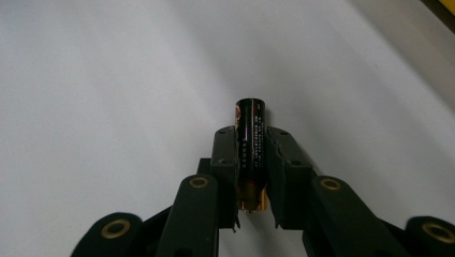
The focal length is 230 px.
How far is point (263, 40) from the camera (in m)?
0.132
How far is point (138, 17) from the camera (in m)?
0.137
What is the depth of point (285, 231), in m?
0.104
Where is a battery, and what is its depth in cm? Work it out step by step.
Pixel: (250, 106)
Endpoints: (249, 98), (251, 211)
Span in pixels = √((251 − 249)² + (211 − 98)²) = 113 px
Physical span ≈ 4.4 cm
Depth = focal length × physical span ÷ span in pixels = 230 × 4.4 ÷ 113 = 9.0 cm
